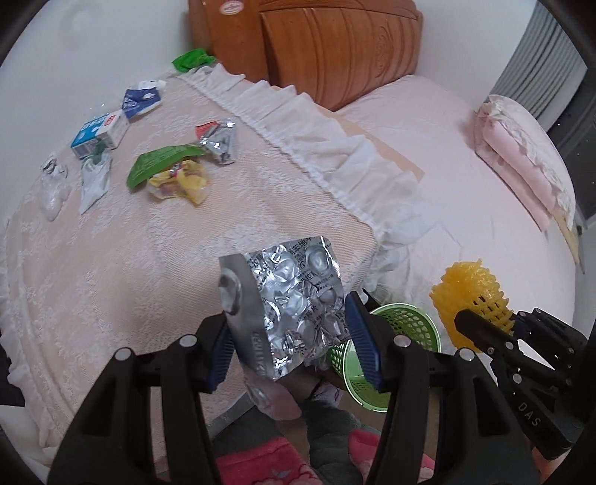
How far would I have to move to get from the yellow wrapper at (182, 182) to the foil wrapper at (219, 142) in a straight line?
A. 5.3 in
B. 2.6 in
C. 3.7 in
B
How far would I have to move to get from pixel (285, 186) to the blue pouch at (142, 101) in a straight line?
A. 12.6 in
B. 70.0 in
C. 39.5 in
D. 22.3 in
A
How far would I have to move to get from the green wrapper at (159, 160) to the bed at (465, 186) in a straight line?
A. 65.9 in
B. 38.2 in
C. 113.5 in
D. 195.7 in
B
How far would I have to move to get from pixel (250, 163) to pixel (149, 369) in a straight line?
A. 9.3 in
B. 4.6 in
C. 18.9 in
A
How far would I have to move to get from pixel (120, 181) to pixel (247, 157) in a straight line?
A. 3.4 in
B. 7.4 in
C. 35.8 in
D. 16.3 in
B
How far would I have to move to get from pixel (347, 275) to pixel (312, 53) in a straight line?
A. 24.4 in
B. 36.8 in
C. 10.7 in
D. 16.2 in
A
